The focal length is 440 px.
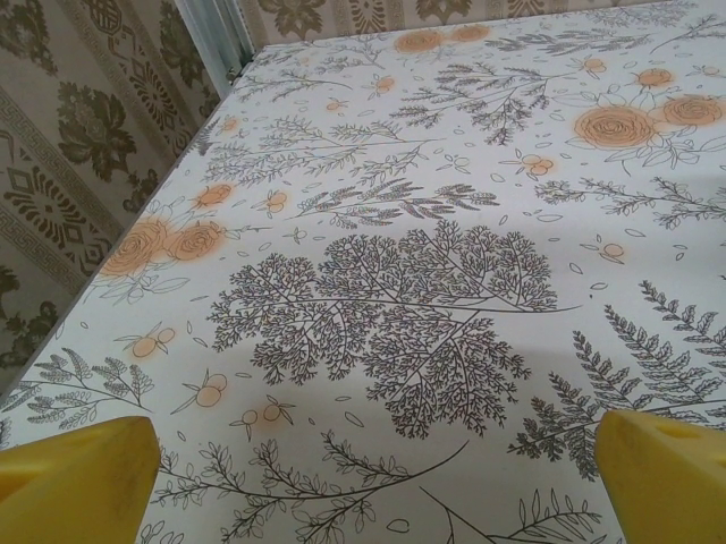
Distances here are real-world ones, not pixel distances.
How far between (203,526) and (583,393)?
0.459 feet

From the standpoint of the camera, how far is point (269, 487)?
15.5 cm

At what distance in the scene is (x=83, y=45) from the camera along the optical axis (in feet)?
1.026

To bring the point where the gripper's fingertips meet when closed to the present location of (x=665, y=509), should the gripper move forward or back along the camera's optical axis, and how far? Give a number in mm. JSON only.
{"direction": "back", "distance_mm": 20}

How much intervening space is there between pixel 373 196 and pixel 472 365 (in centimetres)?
11.3

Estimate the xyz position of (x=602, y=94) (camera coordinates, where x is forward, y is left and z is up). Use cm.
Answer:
(26.4, -14.2, 10.7)

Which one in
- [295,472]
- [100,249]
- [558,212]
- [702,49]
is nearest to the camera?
[295,472]

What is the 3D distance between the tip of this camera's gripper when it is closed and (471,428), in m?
0.073

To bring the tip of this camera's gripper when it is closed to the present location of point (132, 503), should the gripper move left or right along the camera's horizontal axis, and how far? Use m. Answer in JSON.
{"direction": "left", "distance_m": 0.048}

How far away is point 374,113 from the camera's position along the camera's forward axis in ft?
0.978

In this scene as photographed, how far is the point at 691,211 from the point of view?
0.196m

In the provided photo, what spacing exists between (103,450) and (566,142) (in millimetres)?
250

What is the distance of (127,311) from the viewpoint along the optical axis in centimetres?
22.4

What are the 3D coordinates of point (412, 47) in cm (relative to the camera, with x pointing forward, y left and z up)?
(35.1, -3.6, 18.1)

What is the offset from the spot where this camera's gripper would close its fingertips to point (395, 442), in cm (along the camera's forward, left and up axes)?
(6.3, -0.8, -2.6)

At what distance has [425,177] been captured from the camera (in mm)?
246

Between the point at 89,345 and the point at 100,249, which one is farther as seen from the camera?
the point at 100,249

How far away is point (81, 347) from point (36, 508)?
6.99 inches

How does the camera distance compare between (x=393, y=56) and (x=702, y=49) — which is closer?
(x=702, y=49)

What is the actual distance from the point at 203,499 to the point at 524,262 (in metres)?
0.159

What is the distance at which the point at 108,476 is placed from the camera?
0.079m

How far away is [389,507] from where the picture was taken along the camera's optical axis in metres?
0.144

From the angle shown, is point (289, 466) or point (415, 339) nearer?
point (289, 466)

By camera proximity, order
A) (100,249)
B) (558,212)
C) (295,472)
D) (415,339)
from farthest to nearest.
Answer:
(100,249) > (558,212) > (415,339) > (295,472)

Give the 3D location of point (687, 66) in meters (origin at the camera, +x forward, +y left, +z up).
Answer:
(0.265, -0.194, 0.125)

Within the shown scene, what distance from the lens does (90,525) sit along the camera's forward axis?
0.242 feet

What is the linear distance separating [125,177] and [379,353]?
0.937 feet
